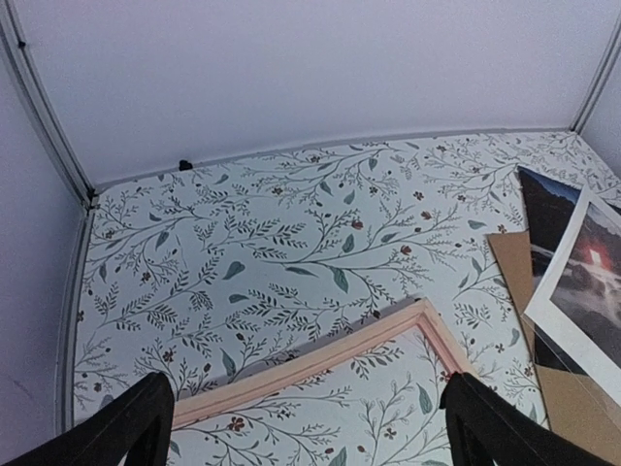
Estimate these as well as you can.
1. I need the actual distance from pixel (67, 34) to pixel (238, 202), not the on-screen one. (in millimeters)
354
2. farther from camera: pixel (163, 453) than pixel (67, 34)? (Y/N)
N
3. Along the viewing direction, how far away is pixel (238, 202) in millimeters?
469
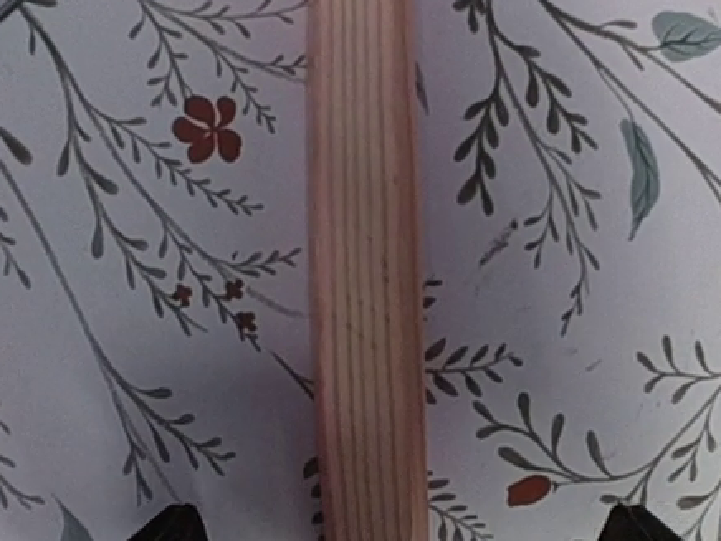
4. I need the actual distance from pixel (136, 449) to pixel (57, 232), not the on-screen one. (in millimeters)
45
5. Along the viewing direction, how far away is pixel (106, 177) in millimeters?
102
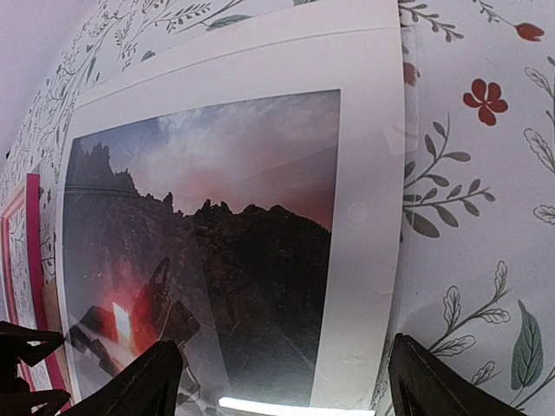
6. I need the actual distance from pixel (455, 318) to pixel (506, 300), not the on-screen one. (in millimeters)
19
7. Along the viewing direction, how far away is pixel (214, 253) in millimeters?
135
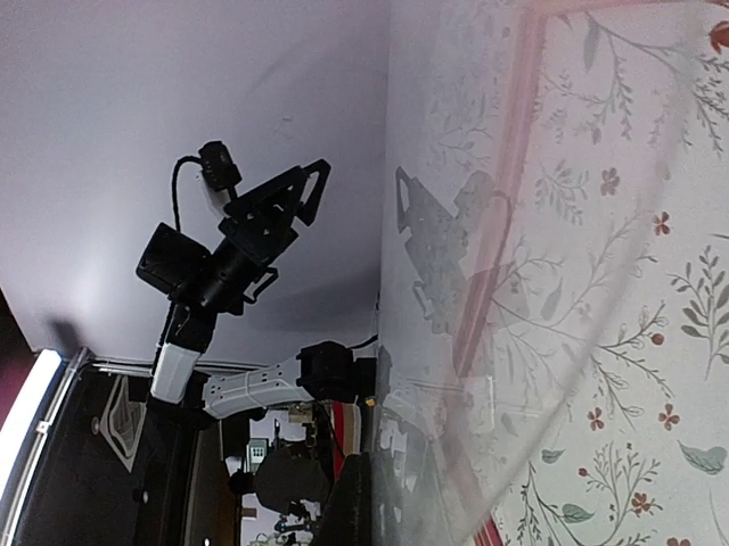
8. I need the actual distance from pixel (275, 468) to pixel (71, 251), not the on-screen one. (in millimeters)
2637
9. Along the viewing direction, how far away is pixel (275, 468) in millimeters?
2728
